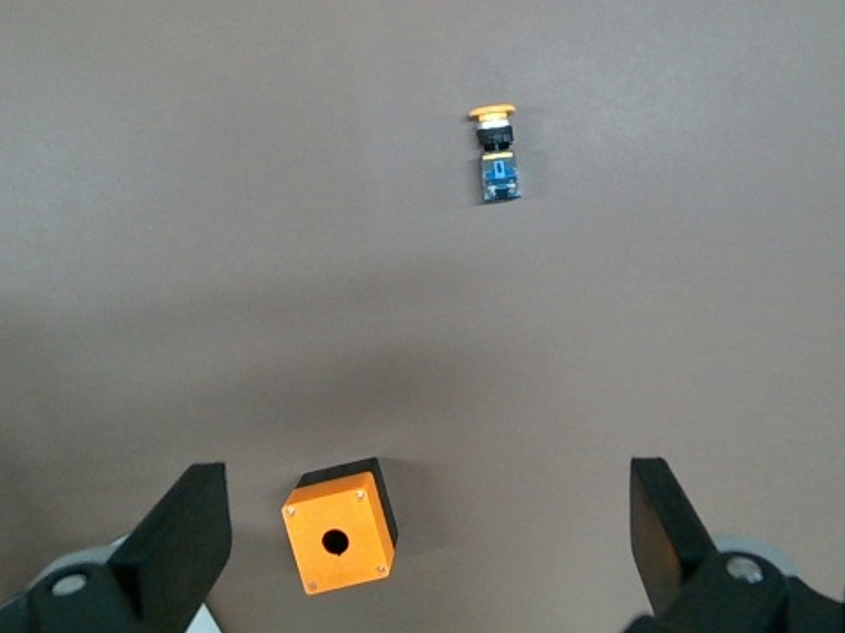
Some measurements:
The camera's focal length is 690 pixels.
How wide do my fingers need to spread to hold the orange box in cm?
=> roughly 8.2cm
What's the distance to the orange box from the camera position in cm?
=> 54.9cm.
